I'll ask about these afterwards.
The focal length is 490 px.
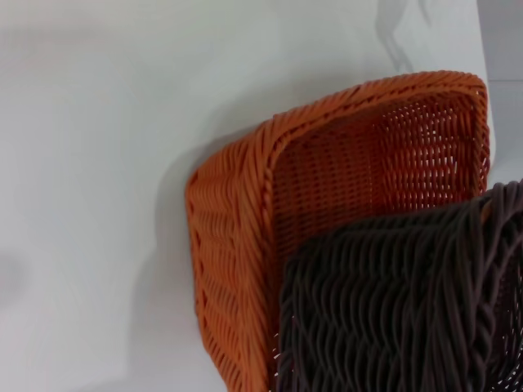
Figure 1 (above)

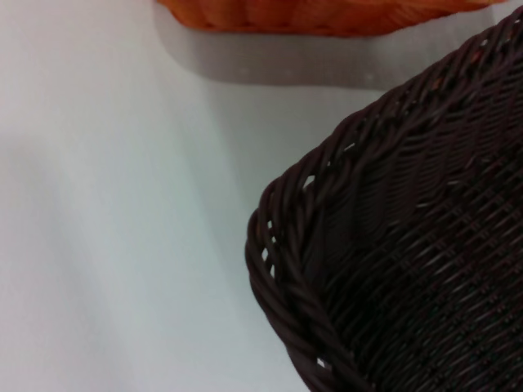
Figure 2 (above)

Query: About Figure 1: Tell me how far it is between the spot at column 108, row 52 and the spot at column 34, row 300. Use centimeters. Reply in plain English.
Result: Measured point to point, the spot at column 108, row 52 and the spot at column 34, row 300 are 13 cm apart.
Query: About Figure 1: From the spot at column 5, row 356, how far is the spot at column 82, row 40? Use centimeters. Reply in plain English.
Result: The actual distance between the spot at column 5, row 356 and the spot at column 82, row 40 is close to 16 cm.
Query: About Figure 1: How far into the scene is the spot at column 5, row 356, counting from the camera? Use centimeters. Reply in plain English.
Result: The z-distance from the camera to the spot at column 5, row 356 is 24 cm.
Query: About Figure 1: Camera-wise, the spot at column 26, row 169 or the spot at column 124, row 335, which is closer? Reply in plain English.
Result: In the comparison between the spot at column 26, row 169 and the spot at column 124, row 335, the closer to the camera is the spot at column 26, row 169.
